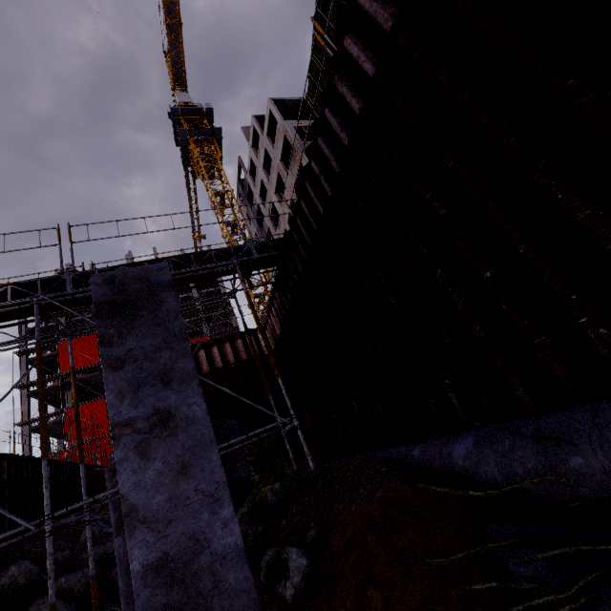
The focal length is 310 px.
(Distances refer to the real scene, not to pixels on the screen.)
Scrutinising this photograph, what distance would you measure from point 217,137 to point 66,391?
36.2 meters

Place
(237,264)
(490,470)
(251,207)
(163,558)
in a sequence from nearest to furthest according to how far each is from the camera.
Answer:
(163,558)
(490,470)
(237,264)
(251,207)

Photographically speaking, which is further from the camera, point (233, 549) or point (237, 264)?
point (237, 264)

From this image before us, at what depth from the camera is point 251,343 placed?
26.7ft

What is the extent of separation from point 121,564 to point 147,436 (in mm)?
7067

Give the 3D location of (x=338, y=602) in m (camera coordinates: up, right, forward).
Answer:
(-2.98, 0.33, 3.06)

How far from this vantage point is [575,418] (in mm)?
2354

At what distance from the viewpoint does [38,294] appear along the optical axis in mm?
6129

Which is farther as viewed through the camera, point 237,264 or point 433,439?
point 237,264

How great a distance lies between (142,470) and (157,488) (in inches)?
5.8

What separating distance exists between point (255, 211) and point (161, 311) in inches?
1636

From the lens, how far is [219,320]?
45344 mm

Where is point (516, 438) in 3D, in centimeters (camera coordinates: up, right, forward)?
(-120, 191, 275)

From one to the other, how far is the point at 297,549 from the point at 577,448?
331 cm

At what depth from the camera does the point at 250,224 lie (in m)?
45.6

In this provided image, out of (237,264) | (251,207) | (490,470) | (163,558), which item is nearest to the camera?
(163,558)

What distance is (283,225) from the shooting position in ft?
111

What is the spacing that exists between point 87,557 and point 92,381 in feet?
102

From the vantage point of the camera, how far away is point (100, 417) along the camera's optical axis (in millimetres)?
32156

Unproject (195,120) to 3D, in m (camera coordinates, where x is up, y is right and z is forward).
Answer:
(26.36, -15.73, 43.59)

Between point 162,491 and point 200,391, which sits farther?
point 200,391

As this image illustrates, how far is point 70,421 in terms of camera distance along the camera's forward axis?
31.4m

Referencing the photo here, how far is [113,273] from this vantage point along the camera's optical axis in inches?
101
